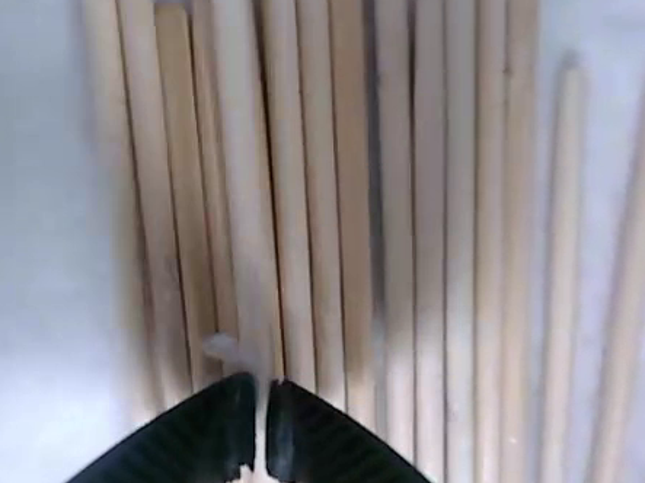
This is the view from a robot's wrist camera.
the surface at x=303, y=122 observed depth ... 120 millimetres
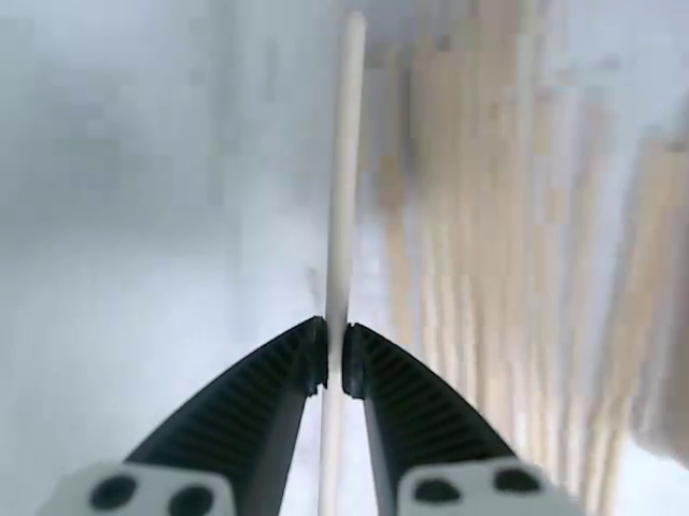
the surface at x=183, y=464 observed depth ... 81 millimetres
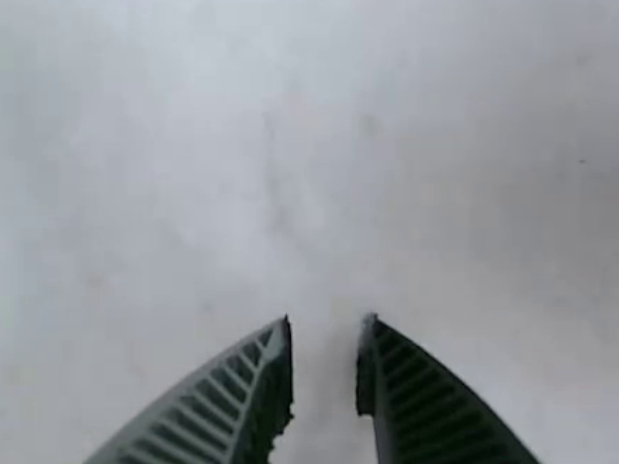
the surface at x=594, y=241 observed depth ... 121 millimetres
